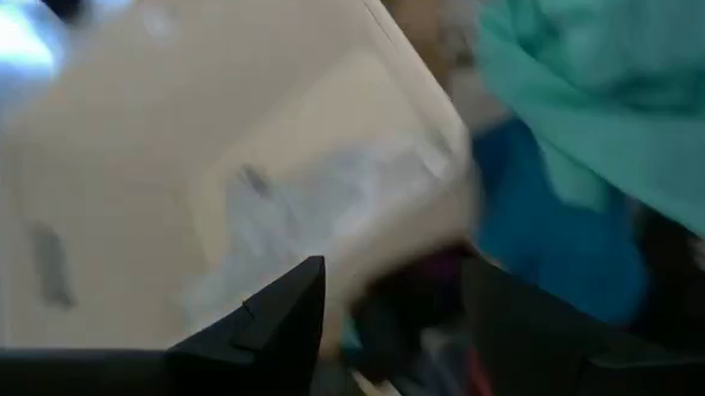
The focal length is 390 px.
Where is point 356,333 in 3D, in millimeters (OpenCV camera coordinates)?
(4, 132, 378)

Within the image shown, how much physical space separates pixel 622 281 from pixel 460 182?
15.3 centimetres

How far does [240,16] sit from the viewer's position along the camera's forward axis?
36.3cm

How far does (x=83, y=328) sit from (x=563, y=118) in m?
0.414

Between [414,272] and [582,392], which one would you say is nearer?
[582,392]

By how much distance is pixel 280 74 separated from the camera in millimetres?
421

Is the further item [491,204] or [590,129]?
[491,204]

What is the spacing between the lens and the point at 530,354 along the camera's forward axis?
69 millimetres

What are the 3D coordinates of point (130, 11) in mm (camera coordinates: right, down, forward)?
(-188, -158, 334)

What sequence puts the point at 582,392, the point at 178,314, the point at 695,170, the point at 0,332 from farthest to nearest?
the point at 178,314 > the point at 0,332 > the point at 695,170 > the point at 582,392

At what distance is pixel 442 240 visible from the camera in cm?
31.4

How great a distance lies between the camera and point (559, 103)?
9.45 inches

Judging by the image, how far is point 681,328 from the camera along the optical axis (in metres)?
0.251

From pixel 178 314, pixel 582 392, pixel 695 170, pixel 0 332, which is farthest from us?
pixel 178 314

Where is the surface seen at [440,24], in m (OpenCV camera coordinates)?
(0.100, -0.196, 0.443)

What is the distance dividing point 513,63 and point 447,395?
0.279 metres

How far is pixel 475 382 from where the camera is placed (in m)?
0.336

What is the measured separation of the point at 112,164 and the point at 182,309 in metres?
0.178

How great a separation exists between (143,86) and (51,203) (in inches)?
5.61

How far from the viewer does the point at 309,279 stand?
0.280 ft

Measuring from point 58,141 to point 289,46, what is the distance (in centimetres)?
25.1

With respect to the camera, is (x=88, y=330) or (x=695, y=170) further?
(x=88, y=330)

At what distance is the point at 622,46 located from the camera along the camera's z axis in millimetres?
232
